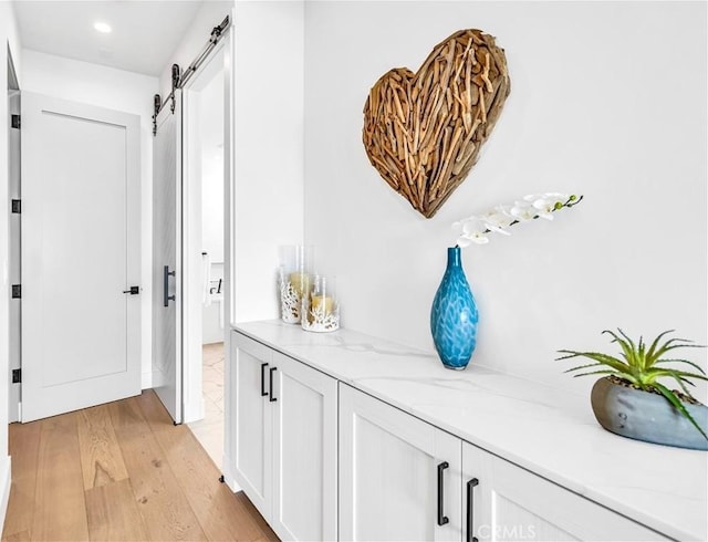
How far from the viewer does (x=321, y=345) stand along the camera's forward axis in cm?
159

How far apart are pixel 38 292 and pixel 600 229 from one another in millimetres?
3286

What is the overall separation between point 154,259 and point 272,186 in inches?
71.0

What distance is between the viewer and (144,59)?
3127 millimetres

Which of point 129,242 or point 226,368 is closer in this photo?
point 226,368

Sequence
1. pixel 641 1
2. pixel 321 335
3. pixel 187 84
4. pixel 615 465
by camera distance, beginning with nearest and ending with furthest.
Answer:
pixel 615 465 < pixel 641 1 < pixel 321 335 < pixel 187 84

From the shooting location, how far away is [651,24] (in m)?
0.93

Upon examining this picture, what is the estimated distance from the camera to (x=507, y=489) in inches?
31.2

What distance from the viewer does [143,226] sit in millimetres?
3473

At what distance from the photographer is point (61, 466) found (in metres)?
2.28

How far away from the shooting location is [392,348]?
1548 mm

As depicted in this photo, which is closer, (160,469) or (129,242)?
(160,469)

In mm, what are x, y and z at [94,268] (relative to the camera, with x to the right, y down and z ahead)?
(-1886, -20, 3104)

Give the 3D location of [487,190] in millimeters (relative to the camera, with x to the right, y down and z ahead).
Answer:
(405, -244, 1298)

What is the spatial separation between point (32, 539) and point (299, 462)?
1195 mm

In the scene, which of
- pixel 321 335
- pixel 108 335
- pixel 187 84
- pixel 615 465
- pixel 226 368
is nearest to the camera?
pixel 615 465

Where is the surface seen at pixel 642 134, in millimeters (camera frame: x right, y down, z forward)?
(642, -304, 950)

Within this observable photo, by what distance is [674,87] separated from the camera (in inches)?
35.4

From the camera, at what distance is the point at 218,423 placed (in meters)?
2.85

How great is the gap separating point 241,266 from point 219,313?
3430 mm

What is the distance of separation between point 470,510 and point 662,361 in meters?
0.47

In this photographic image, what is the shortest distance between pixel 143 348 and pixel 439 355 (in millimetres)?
3023

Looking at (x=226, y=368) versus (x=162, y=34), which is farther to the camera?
(x=162, y=34)
